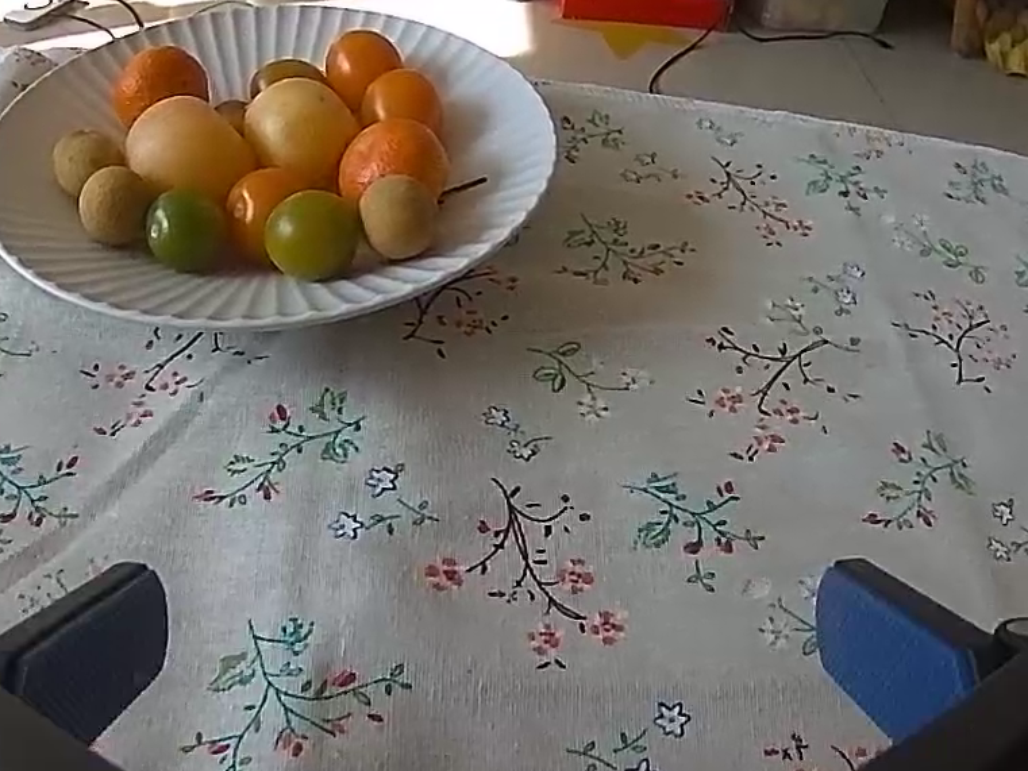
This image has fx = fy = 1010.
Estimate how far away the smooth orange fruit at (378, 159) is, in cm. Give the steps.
True span ≈ 3.5 cm
Edges: (341, 163), (446, 154)
Apparent span = √((446 − 341)² + (163 − 154)²) = 105 px
Distance from the camera = focal length × true span / apparent span = 1010 × 3.5 / 105 = 33.7 cm
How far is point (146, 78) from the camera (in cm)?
35.1
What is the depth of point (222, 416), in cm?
29.2
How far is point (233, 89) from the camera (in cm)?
40.0
